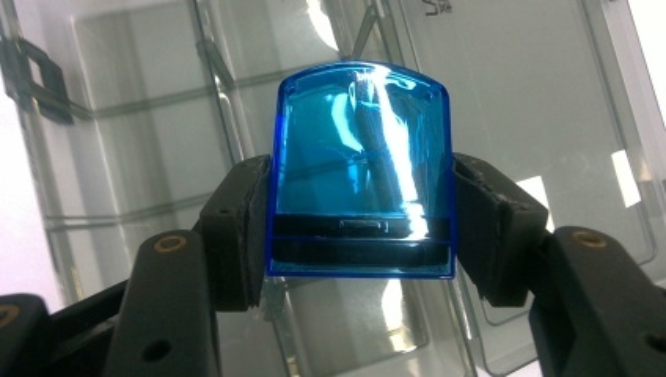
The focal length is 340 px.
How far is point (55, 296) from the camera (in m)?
0.146
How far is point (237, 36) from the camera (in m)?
0.163
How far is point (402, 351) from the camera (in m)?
0.158
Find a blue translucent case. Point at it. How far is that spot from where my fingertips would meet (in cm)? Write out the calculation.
Where the fingertips would meet: pixel (359, 208), depth: about 11.2 cm
Blue translucent case: pixel (362, 219), depth: about 8.9 cm
Forward = object depth - fingertip depth = 8.9 - 11.2 = -2.3 cm
Right of the fingertips: about -0.1 cm
Down from the fingertips: about 0.1 cm
Distance = sqrt(forward^2 + right^2 + down^2) = sqrt((-2.3)^2 + (-0.1)^2 + 0.1^2) = 2.3 cm
